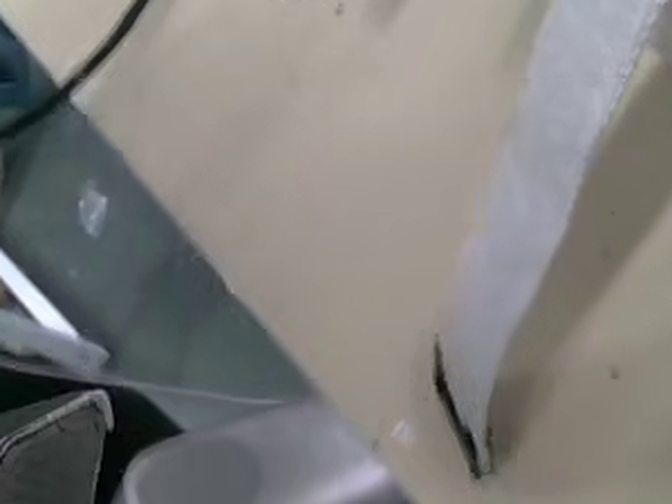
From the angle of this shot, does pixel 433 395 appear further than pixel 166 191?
No

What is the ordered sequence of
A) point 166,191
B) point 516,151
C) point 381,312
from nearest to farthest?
1. point 516,151
2. point 381,312
3. point 166,191

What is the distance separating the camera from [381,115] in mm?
231

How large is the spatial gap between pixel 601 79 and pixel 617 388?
63 millimetres

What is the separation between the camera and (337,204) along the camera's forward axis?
0.231 metres

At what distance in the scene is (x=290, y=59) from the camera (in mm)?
265

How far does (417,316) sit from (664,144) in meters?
0.064

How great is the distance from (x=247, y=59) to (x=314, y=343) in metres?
0.106

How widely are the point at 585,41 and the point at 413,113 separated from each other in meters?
0.097

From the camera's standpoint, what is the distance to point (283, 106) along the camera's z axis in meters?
0.260

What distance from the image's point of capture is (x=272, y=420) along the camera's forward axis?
0.412 meters

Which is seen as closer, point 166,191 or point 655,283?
point 655,283

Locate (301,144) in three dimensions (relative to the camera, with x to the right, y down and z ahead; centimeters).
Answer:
(-1.0, -3.0, 24.9)

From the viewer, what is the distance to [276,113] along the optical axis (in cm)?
26.0

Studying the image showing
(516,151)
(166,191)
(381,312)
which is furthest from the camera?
(166,191)

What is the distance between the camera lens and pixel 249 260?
24.6cm

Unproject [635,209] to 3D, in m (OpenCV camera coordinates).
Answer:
(0.059, -0.008, 0.174)

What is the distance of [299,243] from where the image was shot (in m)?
0.235

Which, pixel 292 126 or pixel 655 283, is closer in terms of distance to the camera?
pixel 655 283

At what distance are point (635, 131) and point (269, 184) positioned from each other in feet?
0.351

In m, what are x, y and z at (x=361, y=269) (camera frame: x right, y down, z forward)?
(0.006, 0.005, 0.216)

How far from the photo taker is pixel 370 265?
0.704 ft
